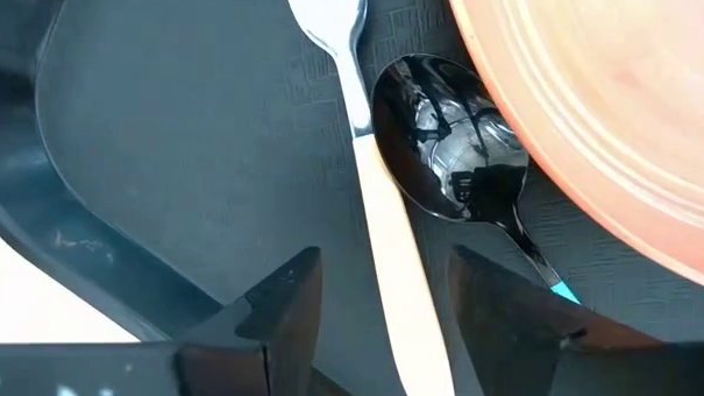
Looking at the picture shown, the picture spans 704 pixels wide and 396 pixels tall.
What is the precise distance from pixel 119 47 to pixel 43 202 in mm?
72

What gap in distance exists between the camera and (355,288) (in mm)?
146

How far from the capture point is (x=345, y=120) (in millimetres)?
132

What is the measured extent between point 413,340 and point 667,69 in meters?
0.116

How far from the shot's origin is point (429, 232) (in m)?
0.133

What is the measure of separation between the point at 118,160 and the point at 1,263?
0.282 feet

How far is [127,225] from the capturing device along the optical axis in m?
0.156

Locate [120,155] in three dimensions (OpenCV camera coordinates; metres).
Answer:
(-0.093, -0.017, 0.149)

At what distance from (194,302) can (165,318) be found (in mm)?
12

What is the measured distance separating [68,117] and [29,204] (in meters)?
0.039

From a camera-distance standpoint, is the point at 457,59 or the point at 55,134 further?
the point at 55,134

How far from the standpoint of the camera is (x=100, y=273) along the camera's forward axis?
15.0cm

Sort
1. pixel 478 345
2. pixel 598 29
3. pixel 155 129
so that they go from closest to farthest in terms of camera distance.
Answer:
1. pixel 478 345
2. pixel 598 29
3. pixel 155 129

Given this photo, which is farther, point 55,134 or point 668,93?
point 55,134

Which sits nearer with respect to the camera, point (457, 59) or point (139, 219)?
point (457, 59)

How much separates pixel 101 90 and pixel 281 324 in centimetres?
13.3

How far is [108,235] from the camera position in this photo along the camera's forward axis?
15.7 cm

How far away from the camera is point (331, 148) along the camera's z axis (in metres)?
0.135

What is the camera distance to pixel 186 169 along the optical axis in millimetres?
146

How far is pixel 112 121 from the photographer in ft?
0.481

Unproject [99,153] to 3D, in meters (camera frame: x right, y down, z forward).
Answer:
(-0.103, -0.018, 0.151)

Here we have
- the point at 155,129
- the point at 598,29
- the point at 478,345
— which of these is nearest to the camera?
the point at 478,345

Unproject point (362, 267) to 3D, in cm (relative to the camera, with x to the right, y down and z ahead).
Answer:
(0.4, 2.6, 14.3)
